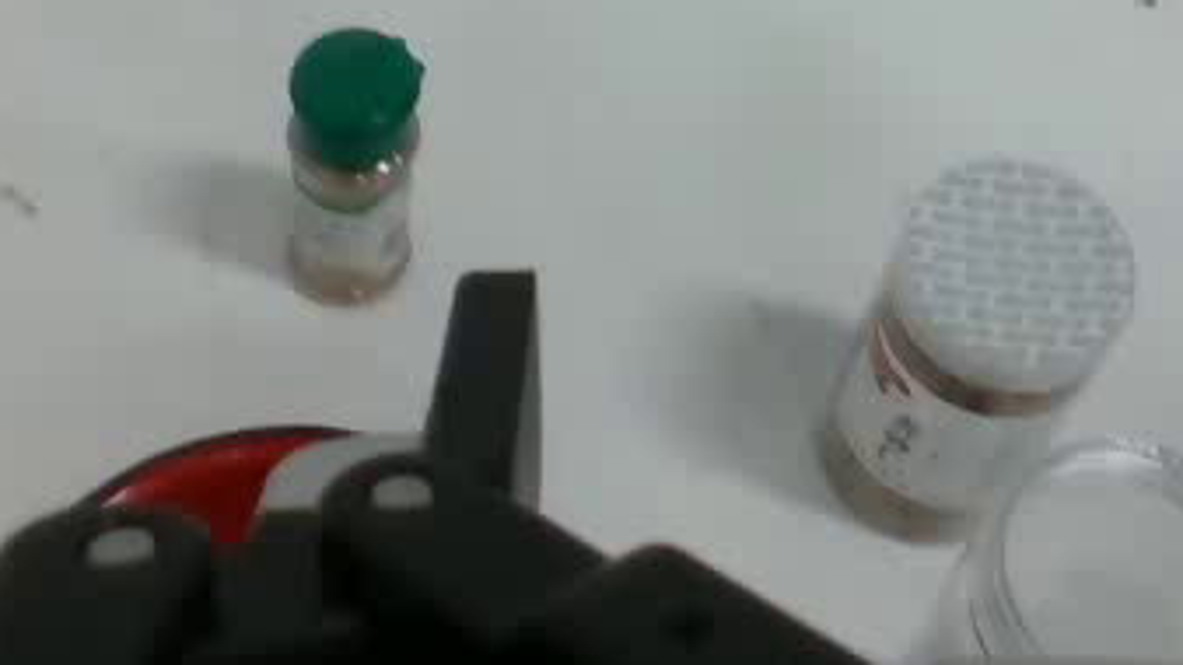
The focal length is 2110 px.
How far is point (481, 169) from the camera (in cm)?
70.3
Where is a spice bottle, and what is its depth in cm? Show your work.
Pixel: (358, 78)
Edge pixels: (293, 163), (412, 169)
Size in the image = √((412 - 293)² + (169 - 163)²) = 119 px
True size ≈ 3.4 cm
Distance = focal length · true size / size in the image = 2110 · 3.4 / 119 = 60.3 cm
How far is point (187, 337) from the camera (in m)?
0.66
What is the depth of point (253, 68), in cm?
71.4
